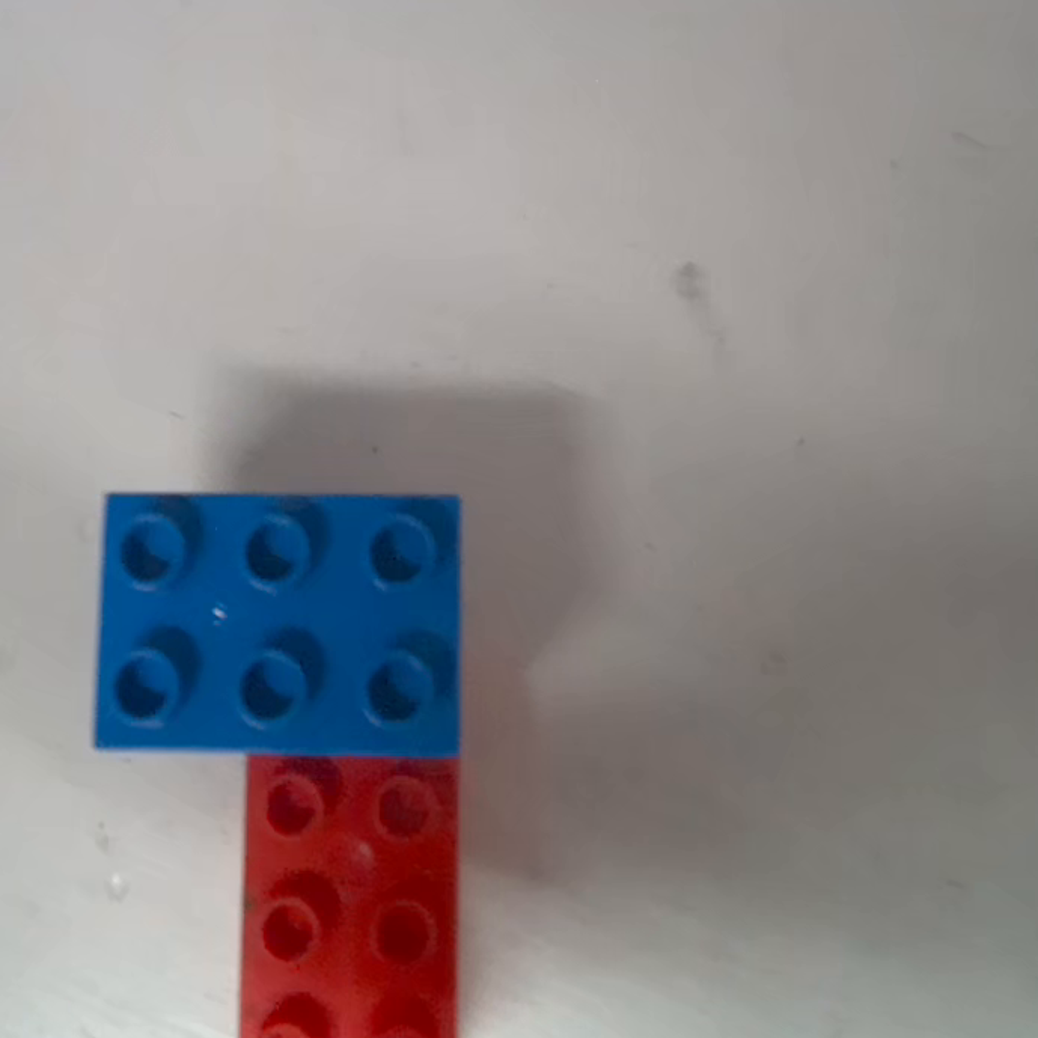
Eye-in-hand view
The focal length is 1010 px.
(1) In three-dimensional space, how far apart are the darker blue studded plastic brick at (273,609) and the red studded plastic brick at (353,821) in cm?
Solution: 3.1
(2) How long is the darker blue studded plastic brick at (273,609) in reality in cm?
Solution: 4.3
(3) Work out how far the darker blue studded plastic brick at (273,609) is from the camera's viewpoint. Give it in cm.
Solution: 12.2
